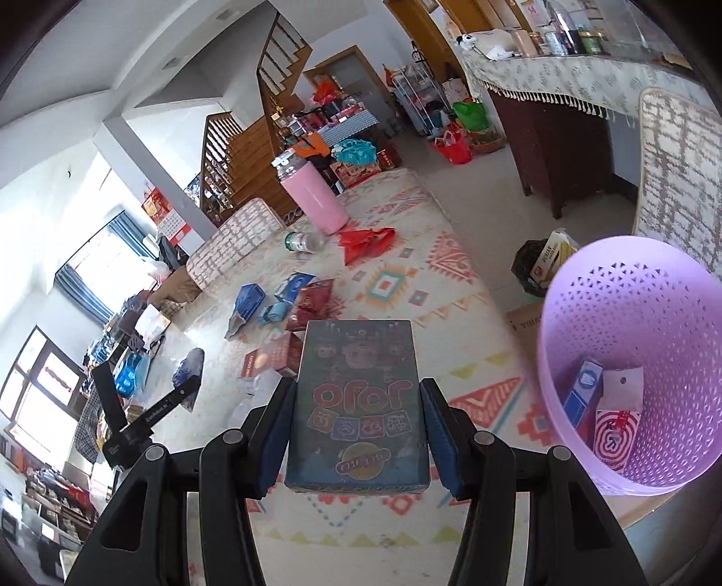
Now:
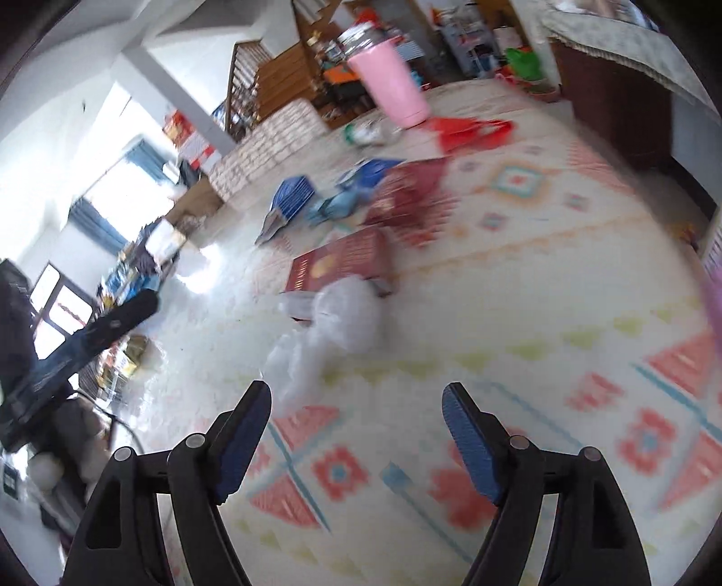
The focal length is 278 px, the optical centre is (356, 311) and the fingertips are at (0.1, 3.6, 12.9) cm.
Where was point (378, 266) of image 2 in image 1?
[286, 361]
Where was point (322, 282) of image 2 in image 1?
[259, 371]
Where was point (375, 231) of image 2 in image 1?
[289, 336]
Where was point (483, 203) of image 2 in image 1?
[358, 308]
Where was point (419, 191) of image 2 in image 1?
[314, 307]
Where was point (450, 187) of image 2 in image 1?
[342, 296]
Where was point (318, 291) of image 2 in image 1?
[255, 377]
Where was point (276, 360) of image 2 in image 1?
[236, 418]
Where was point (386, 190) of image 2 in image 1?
[295, 308]
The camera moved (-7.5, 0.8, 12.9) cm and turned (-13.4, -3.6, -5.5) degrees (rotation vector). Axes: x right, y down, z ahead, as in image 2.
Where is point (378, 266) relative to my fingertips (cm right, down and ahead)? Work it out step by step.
In image 1: (286, 361)
Lens distortion: too large to triangulate
Estimated depth ≈ 18.4 cm
Right of the camera = (x - centre x) × depth / focal length = (378 - 356) × 18.4 / 278 = 1.5 cm
Down from the camera = (y - centre y) × depth / focal length = (266 - 311) × 18.4 / 278 = -3.0 cm
From the fingertips = (right, down, depth) - fingertips = (1.5, -3.0, 18.4) - (0.1, 3.6, 12.9) = (1.4, -6.6, 5.5) cm
Between the fingers? no
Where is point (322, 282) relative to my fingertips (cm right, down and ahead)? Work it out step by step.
In image 1: (259, 371)
Lens distortion: too large to triangulate
Estimated depth ≈ 20.2 cm
Right of the camera = (x - centre x) × depth / focal length = (322 - 356) × 20.2 / 278 = -2.5 cm
Down from the camera = (y - centre y) × depth / focal length = (282 - 311) × 20.2 / 278 = -2.1 cm
From the fingertips = (right, down, depth) - fingertips = (-2.5, -2.1, 20.2) - (0.1, 3.6, 12.9) = (-2.6, -5.7, 7.3) cm
Between the fingers? no
